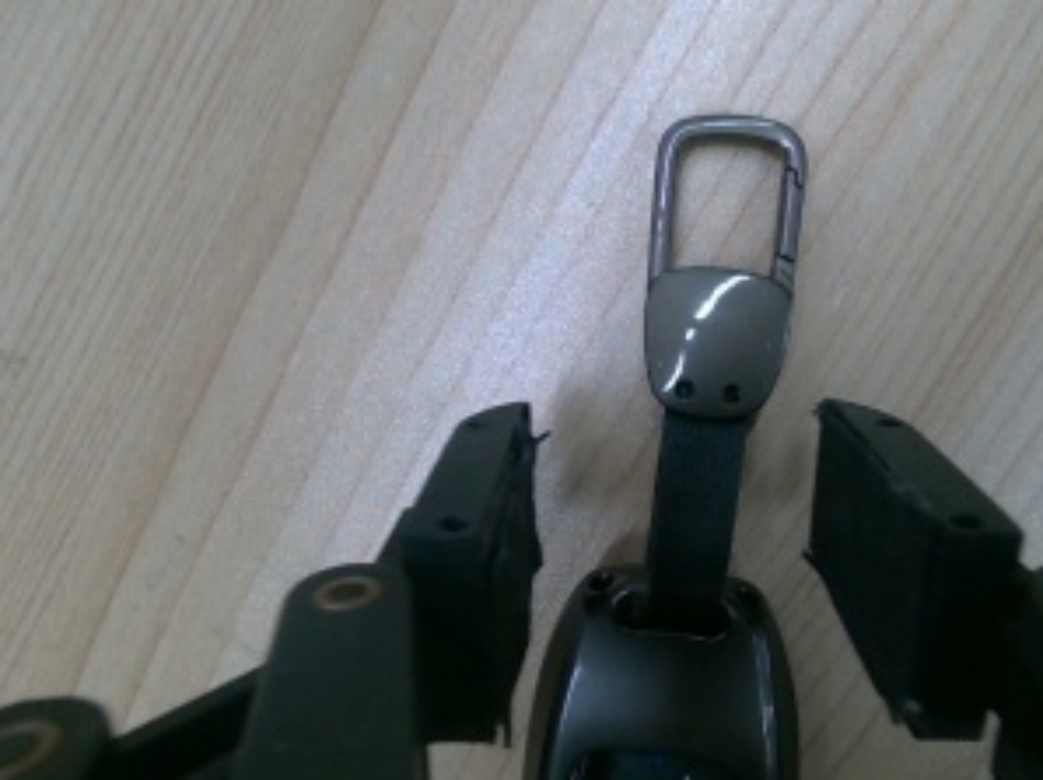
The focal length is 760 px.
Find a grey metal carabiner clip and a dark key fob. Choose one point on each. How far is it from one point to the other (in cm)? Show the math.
Grey metal carabiner clip: at (715, 306), depth ≈ 9.3 cm
Dark key fob: at (663, 753), depth ≈ 8.8 cm
Offset in the image plane ≈ 5.3 cm
Depth offset = 9.3 − 8.8 = 0.5 cm
Distance = √(offset in the image plane² + depth offset²) = √(5.3² + 0.5²) = 5.3 cm
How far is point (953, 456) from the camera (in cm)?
11.4
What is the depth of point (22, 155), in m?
0.125
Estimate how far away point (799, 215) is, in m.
0.109
